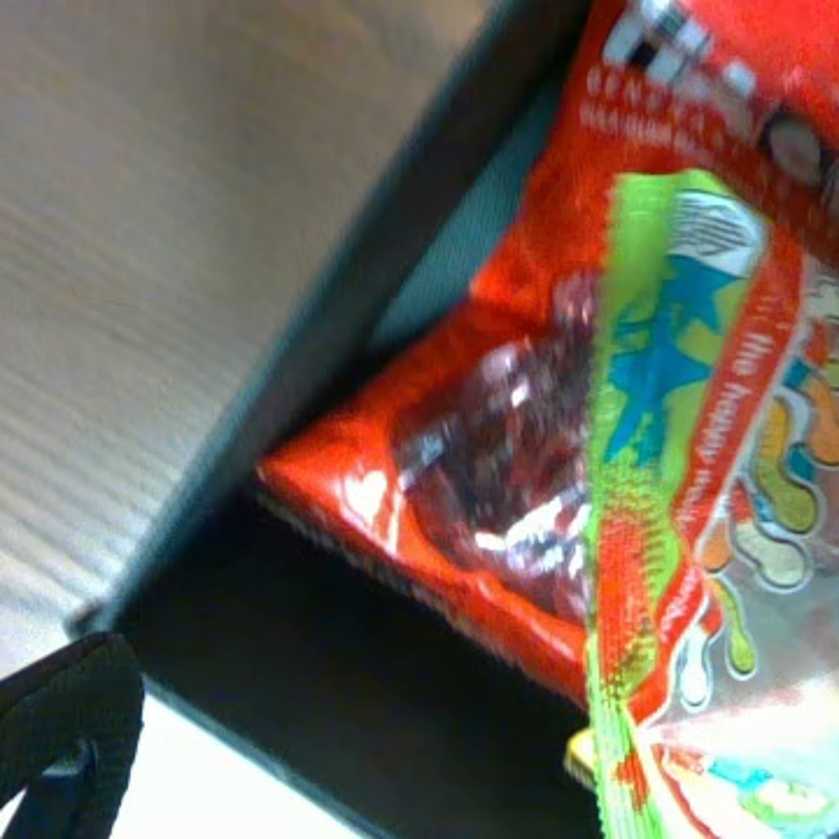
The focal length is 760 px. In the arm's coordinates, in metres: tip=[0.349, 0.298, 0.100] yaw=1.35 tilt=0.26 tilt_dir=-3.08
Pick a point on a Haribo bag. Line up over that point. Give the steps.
Haribo bag: at (432, 476)
Spot straight below the gripper: (530, 531)
Offset right in the image ≈ -0.021 m
Offset up in the image ≈ 0.011 m
Image right, in the arm's axes = (cos(yaw), sin(yaw)) = (cos(1.35), sin(1.35)) = (0.219, 0.976)
Image up, in the arm's axes = (-sin(yaw), cos(yaw)) = (-0.976, 0.219)
Move = offset right × image right + offset up × image up = -0.021 × (0.219, 0.976) + 0.011 × (-0.976, 0.219) = (-0.015, -0.018) m
Target = tip + move = (0.349, 0.298) + (-0.015, -0.018) = (0.334, 0.280) m
Distance to move = √((-0.015)² + (-0.018)²) = 0.023 m
Lined up before moving (within 0.02 m)? 0.023 ≥ 0.02, so no
